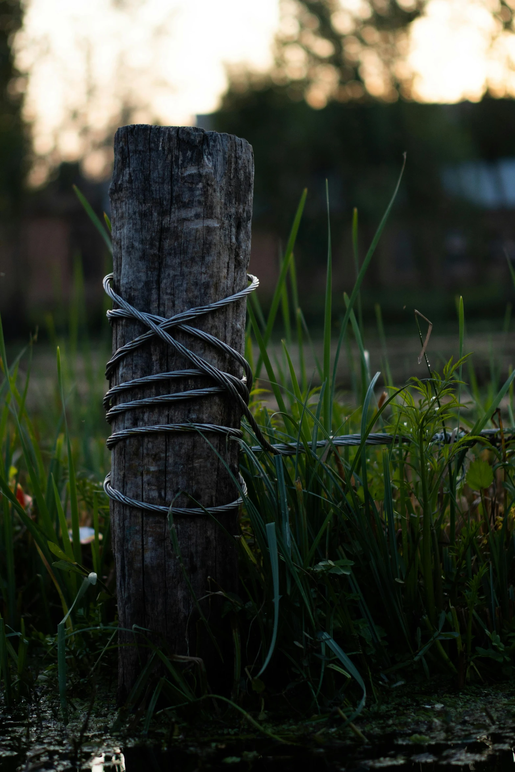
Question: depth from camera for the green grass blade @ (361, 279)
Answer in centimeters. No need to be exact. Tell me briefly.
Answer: The range from the camera to the green grass blade @ (361, 279) is 100cm.

